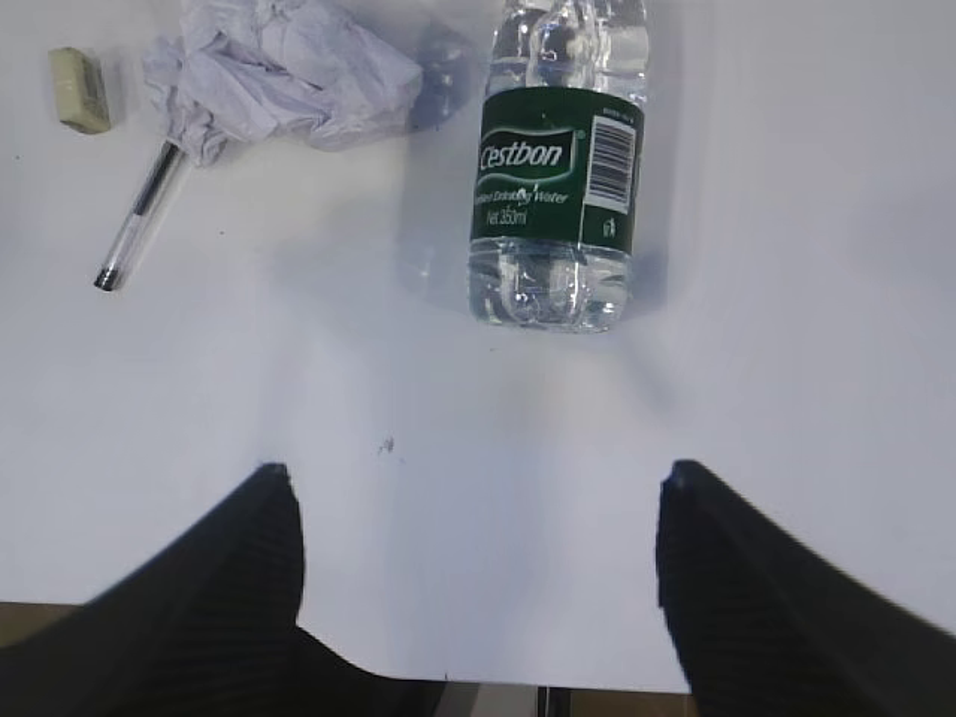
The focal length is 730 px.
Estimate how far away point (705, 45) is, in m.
0.308
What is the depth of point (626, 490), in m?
0.304
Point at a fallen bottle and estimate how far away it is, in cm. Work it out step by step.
Pixel: (556, 163)
Endpoints: (479, 153), (639, 170)
Size in the image = sqrt((639 - 479)^2 + (170 - 153)^2) = 161 px
True size: about 5.9 cm
Depth = focal length * true size / size in the image = 730 * 5.9 / 161 = 26.8 cm
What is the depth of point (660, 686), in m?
0.299
